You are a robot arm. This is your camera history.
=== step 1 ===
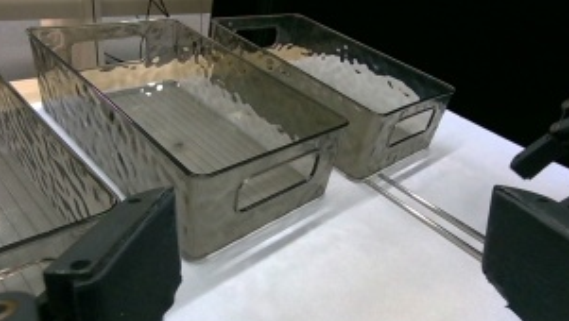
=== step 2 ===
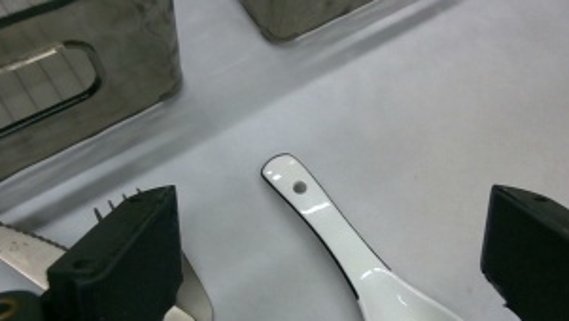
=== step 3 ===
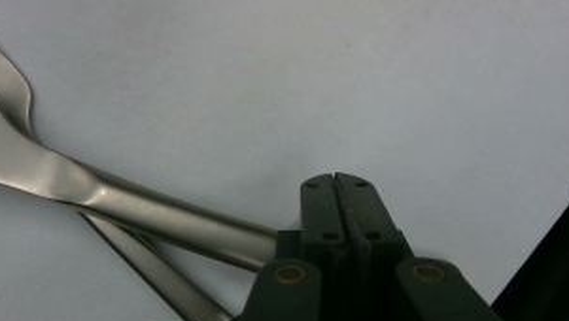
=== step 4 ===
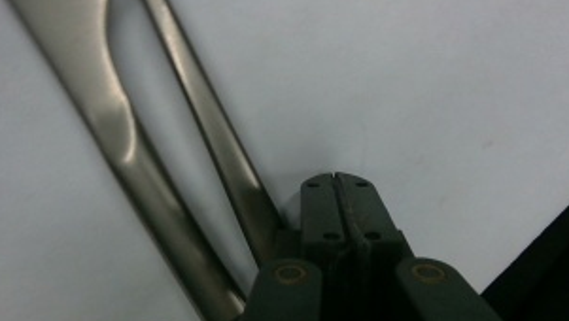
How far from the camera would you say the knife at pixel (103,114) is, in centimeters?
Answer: About 9.6 centimeters.
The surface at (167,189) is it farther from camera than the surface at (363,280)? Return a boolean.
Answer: True
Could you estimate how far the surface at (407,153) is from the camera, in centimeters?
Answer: About 11.2 centimeters.
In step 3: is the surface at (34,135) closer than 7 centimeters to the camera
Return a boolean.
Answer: False
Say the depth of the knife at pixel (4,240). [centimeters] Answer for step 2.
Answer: About 14.8 centimeters.
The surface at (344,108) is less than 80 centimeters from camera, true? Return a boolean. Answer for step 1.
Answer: True
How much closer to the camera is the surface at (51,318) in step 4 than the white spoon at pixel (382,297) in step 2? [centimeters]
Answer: 7.2 centimeters.
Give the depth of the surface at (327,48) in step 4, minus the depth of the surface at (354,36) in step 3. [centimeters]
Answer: -2.2 centimeters.
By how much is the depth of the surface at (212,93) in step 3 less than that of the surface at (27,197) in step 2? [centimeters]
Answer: 4.6 centimeters.
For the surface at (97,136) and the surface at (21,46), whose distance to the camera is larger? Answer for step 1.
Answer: The surface at (21,46).
